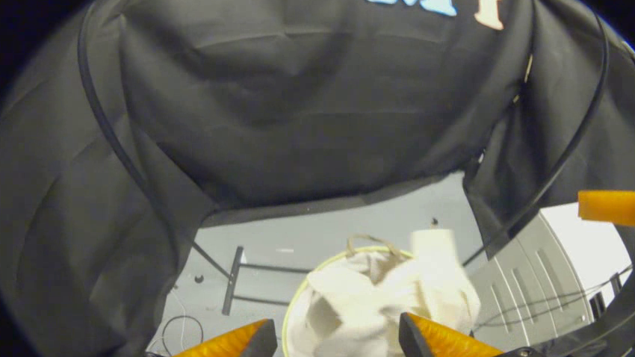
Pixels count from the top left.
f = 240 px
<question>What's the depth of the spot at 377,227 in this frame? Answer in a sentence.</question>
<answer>I'd say 1118mm.</answer>
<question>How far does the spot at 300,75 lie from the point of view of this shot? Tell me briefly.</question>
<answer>Close to 689mm.</answer>
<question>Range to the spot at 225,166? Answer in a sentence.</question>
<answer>It's 925mm away.</answer>
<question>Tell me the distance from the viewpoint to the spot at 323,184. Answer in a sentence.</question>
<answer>It's 1091mm away.</answer>
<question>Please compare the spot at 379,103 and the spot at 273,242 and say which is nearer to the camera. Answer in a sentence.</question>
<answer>I'd say the spot at 379,103.</answer>
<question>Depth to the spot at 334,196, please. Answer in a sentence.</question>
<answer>It's 1164mm away.</answer>
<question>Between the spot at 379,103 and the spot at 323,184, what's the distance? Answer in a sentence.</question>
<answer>It comes to 487mm.</answer>
